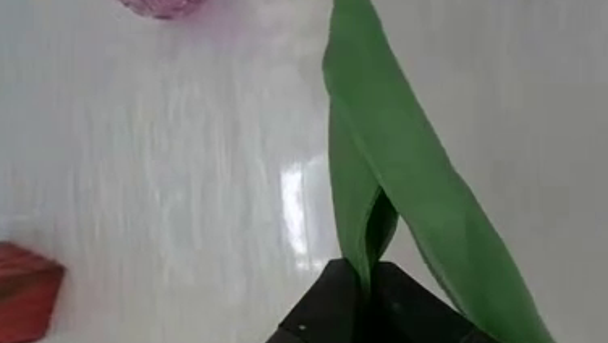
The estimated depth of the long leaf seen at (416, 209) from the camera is 9.9cm.
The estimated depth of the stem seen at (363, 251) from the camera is 10.1cm.
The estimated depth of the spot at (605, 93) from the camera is 27.7cm.
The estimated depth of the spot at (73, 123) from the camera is 34.2cm.
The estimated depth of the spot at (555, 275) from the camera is 27.7cm.
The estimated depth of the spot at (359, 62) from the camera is 11.1cm.
